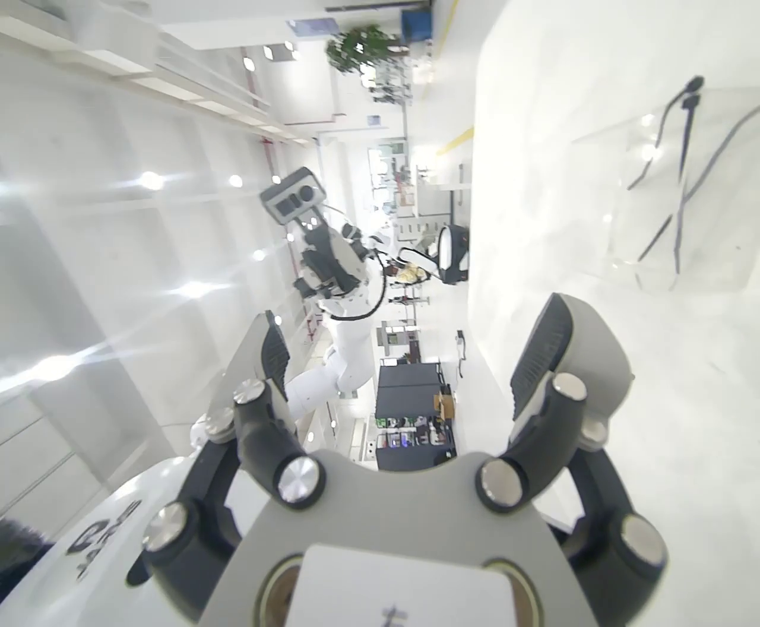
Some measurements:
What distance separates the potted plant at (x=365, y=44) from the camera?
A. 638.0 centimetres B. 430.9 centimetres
B
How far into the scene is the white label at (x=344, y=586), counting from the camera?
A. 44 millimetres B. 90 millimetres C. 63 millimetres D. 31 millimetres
A
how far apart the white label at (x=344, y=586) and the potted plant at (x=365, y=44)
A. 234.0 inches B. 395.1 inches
A
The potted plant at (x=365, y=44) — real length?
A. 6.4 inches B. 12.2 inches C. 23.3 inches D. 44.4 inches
D
